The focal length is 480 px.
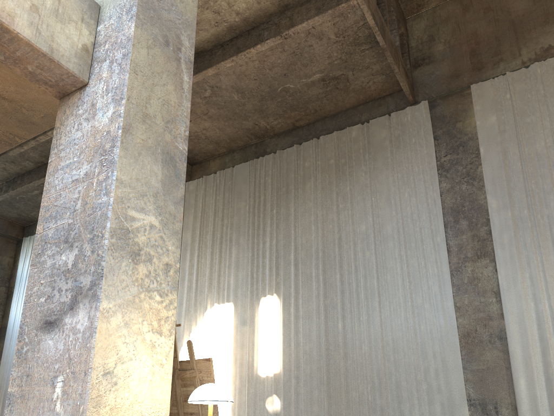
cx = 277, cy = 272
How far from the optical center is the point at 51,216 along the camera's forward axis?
3073mm

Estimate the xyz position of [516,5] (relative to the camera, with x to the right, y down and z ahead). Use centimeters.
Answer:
(563, -628, 1118)

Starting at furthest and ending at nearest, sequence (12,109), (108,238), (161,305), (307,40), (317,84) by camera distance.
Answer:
(317,84)
(307,40)
(12,109)
(161,305)
(108,238)

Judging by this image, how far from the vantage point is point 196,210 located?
1468cm

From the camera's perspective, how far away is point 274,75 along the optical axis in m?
11.7

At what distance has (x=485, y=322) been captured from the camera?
9.60 m

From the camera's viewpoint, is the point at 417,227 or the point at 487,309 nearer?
the point at 487,309

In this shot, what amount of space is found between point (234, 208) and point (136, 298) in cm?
1123

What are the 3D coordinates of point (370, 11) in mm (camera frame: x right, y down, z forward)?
(1847, -5134, 9353)

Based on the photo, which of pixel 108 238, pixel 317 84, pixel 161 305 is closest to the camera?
pixel 108 238

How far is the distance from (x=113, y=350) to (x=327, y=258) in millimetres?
9459

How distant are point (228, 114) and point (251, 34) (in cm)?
304

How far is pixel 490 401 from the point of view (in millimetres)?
9151

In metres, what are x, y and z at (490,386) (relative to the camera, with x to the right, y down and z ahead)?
(4.14, 2.21, 9.23)

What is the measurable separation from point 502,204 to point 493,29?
461cm

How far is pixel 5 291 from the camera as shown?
19196 millimetres

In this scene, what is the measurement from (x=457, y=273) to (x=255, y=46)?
647cm

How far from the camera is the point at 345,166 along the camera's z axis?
12.2m

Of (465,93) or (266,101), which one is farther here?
(266,101)

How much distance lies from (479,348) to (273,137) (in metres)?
8.25

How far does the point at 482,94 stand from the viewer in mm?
10814

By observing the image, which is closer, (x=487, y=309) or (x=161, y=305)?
(x=161, y=305)

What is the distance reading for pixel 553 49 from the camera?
10430mm
